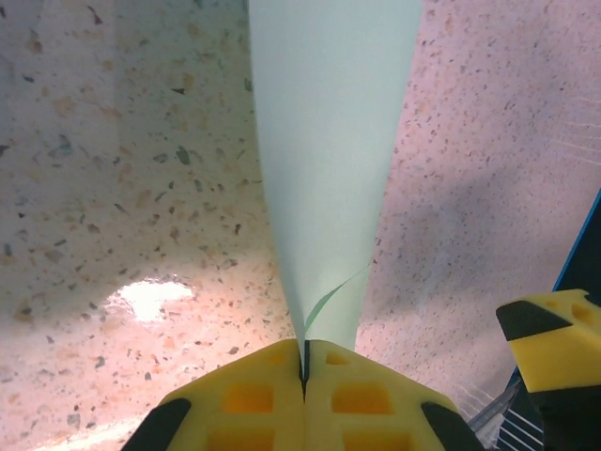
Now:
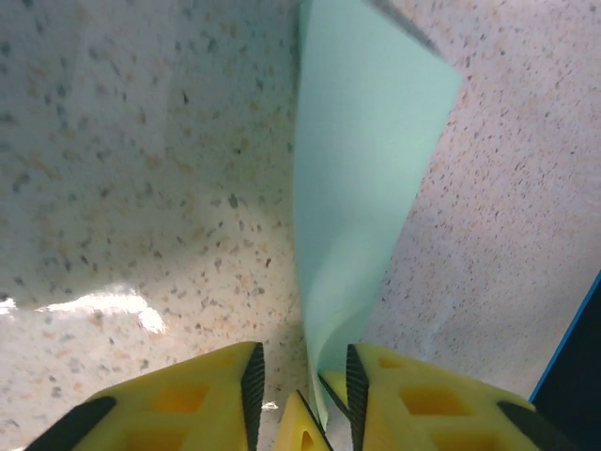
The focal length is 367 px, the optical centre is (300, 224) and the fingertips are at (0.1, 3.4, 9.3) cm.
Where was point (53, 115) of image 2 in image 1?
out of view
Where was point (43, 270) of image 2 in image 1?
out of view
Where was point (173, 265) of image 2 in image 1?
[118, 241]
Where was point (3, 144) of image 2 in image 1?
out of view
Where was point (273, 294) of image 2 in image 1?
[248, 265]
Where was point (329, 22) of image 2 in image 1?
out of view
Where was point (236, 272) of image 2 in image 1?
[199, 243]
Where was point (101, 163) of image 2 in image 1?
out of view
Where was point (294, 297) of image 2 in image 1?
[273, 267]
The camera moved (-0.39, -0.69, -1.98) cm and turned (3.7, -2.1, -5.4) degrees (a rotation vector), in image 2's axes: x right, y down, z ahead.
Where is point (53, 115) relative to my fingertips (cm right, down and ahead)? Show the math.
Match in image 1: out of view, so can't triangulate
Depth by eye ≈ 8.1 cm
Right of the camera ≈ -5.6 cm
Down from the camera ≈ -2.5 cm
Offset = (right, down, depth) - fingertips = (-5.6, -2.5, 8.1) - (0.1, 3.4, 9.3) = (-5.7, -5.9, -1.2) cm
Between the fingers? no
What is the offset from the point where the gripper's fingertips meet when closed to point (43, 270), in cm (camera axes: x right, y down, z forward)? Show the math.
Match in image 1: out of view, so can't triangulate
Depth by eye ≈ 9.2 cm
Right of the camera = (x - centre x) × depth / focal length = (43 - 300) × 9.2 / 367 = -6.4 cm
Down from the camera = (y - centre y) × depth / focal length = (270 - 224) × 9.2 / 367 = 1.2 cm
Offset = (right, down, depth) - fingertips = (-6.4, 1.2, 9.2) - (0.1, 3.4, 9.3) = (-6.5, -2.2, -0.1) cm
Between the fingers? no
